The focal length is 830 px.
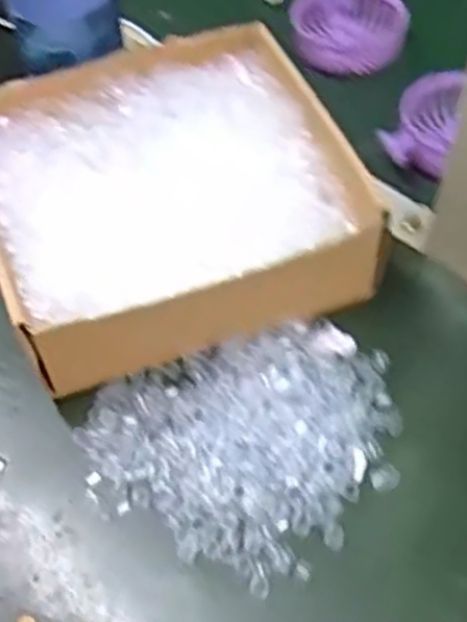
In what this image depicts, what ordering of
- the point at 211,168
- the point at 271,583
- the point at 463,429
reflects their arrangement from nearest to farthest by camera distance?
the point at 271,583 → the point at 463,429 → the point at 211,168

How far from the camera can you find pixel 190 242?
0.47 m

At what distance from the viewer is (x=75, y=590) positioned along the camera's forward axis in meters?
0.40

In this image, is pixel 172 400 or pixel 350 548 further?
pixel 172 400

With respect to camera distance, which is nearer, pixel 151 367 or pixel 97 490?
pixel 97 490

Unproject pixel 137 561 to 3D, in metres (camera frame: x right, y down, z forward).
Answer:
(-0.048, 0.125, 0.409)

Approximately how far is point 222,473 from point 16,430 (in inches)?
4.77

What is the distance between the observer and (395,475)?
43.1 cm

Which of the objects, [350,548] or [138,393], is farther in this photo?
[138,393]

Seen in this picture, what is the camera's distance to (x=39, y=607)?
0.40 m

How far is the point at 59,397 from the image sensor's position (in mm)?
466

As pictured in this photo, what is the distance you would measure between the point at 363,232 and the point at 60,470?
20.9 cm

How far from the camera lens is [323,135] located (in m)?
0.50

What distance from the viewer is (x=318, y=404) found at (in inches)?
17.56

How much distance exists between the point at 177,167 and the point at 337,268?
0.12 meters

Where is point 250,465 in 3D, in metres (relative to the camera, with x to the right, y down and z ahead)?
(0.009, 0.080, 0.426)

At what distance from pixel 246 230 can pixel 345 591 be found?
0.20 m

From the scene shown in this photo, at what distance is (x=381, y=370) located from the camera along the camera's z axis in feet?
1.55

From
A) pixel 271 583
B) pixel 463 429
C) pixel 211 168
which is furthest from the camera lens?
pixel 211 168

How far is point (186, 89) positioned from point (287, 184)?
10.2cm

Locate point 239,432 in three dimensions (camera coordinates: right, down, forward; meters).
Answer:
(0.003, 0.065, 0.437)

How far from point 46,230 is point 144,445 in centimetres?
14.0

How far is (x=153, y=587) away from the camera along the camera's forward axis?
1.319 ft
